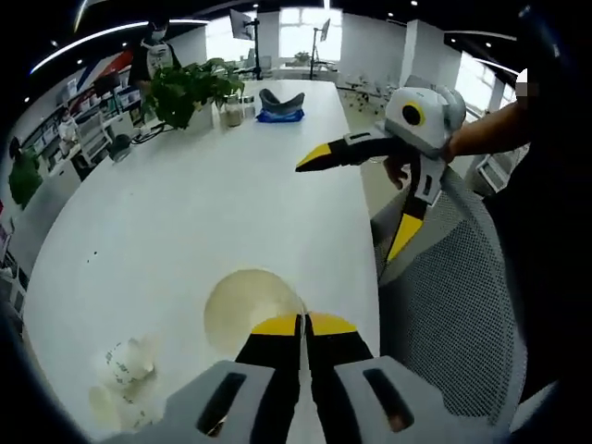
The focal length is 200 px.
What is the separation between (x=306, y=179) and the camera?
0.425 metres

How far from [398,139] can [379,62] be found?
555.6 cm

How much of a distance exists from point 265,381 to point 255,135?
0.641m

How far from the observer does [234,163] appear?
1.538 ft

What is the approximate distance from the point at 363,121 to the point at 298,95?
2749mm

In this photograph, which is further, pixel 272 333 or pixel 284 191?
pixel 284 191

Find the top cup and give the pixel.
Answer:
(252, 307)

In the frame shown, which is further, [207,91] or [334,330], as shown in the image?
[207,91]

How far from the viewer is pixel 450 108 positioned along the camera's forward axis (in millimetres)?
132

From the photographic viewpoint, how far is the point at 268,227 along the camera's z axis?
0.335 metres

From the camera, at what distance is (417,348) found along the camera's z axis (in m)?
0.196

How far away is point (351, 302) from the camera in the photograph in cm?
25.2

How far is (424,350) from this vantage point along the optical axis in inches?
7.26

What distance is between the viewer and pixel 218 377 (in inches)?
1.86

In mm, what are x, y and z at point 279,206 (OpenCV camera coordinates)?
(-39, -29, 369)

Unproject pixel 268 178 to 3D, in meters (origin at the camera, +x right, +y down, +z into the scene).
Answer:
(-0.071, -0.098, 0.426)

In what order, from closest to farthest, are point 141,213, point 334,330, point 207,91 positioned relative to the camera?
point 334,330
point 141,213
point 207,91

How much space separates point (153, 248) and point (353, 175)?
1.514ft
